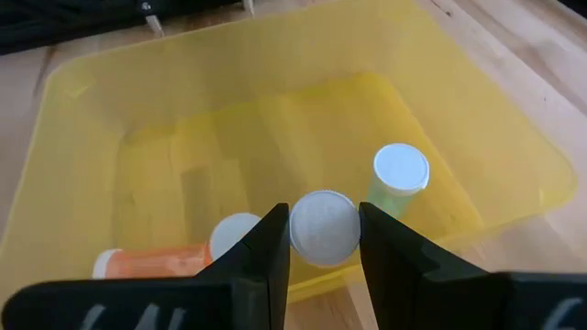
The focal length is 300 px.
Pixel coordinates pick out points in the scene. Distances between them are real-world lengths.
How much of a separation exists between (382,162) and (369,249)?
0.215 ft

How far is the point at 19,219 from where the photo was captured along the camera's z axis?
0.463ft

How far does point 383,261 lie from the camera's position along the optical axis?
77mm

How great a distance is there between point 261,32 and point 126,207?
16.1 centimetres

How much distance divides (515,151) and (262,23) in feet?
0.595

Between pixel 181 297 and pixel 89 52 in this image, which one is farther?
pixel 89 52

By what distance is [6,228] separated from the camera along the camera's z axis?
135mm

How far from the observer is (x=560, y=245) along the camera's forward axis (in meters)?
0.180

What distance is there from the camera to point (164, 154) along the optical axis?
0.235m

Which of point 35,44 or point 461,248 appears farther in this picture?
point 35,44

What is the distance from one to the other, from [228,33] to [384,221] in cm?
18.7

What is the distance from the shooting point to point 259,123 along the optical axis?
0.247 metres

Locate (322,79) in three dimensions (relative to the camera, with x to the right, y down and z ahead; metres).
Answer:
(0.019, -0.076, 0.263)

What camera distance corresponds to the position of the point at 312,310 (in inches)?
6.64

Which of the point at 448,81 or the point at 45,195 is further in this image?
the point at 448,81

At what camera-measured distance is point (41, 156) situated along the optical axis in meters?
0.167

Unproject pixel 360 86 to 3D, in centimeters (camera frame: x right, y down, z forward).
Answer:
(5.3, -6.9, 26.3)

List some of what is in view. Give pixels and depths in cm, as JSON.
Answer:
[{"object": "medicine bottles", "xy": [323, 227], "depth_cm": 10.1}, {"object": "yellow bin", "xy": [83, 110], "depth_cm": 20.8}]
